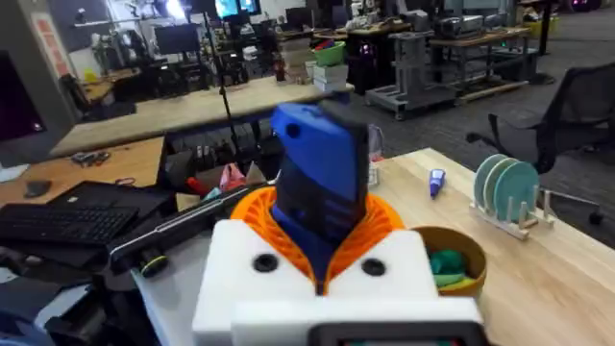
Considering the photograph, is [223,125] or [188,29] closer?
[223,125]

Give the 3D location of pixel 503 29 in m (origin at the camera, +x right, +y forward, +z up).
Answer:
(2.301, 4.224, 1.668)

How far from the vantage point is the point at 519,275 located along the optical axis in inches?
22.56

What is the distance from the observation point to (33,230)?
81.7 cm

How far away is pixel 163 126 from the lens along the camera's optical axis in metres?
1.80

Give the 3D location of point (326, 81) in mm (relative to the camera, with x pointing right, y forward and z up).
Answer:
(86, 2074, 511)

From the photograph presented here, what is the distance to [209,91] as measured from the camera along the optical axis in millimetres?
2376

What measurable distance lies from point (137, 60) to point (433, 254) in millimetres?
4133

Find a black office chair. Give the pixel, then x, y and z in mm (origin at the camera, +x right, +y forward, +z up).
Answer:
[567, 114], at (1069, 1468, 222)

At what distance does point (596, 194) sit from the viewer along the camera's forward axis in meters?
2.13

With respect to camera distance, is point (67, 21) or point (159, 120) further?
point (67, 21)

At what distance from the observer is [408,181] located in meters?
0.89

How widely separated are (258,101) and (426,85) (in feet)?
9.04

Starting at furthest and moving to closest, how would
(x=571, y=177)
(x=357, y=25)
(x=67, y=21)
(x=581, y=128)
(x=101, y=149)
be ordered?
(x=357, y=25), (x=67, y=21), (x=571, y=177), (x=101, y=149), (x=581, y=128)

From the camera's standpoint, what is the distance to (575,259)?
58.9 cm

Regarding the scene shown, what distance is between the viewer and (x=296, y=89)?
2.19 m

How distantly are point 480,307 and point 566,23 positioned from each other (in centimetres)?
654.0

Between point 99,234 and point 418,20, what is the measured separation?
4.06 metres
